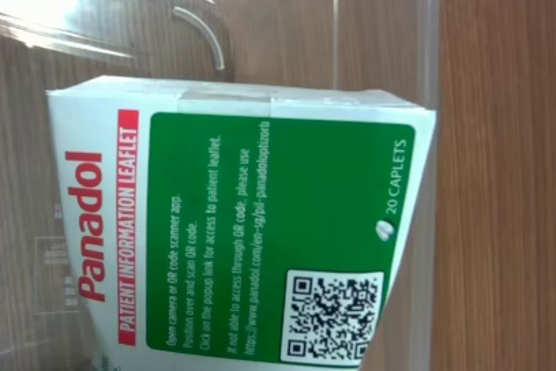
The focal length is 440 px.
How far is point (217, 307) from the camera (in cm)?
6.2
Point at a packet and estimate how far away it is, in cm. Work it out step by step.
Location: (239, 186)
Edges: (71, 260), (394, 278)
Size in pixels = √((394 - 71)² + (278 - 260)²) = 324 px
True size ≈ 4.6 cm
Distance from the camera = focal length · true size / size in pixels = 440 · 4.6 / 324 = 6.2 cm
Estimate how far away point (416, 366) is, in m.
0.252
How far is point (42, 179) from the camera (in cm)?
16.4
